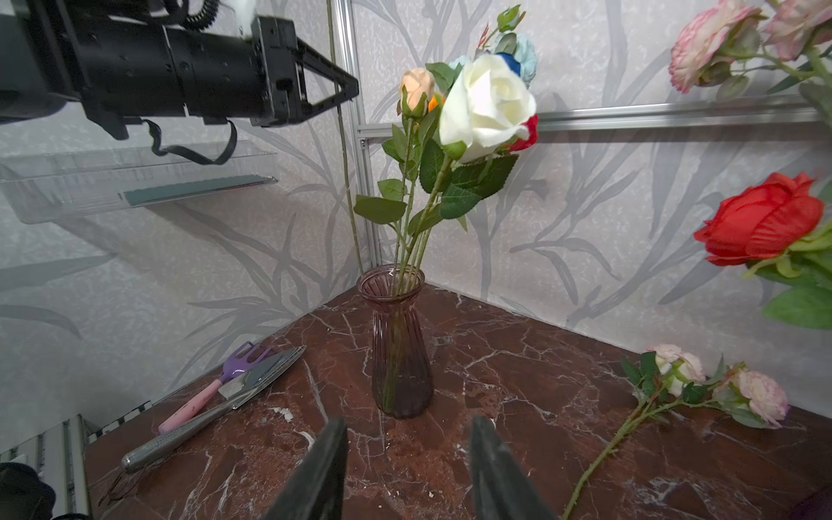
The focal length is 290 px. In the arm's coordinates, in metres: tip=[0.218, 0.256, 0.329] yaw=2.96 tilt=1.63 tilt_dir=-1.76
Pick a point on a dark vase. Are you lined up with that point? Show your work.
Dark vase: pixel (403, 381)
Spot straight below the gripper: below the picture
Error right in the picture ~ -0.023 m
Error up in the picture ~ 0.275 m
Picture right, in the arm's axes = (cos(yaw), sin(yaw)) = (cos(2.96), sin(2.96)) = (-0.984, 0.181)
Picture up, in the arm's axes = (-sin(yaw), cos(yaw)) = (-0.181, -0.984)
Move = error right * picture right + error up * picture up = -0.023 * (-0.984, 0.181) + 0.275 * (-0.181, -0.984) = (-0.027, -0.275) m
New position = tip + move = (0.218, 0.256) + (-0.027, -0.275) = (0.191, -0.019) m
Length of the move = sqrt((-0.027)**2 + (-0.275)**2) = 0.276 m
Lined up (within 0.02 m)? 0.276 >= 0.02, so no
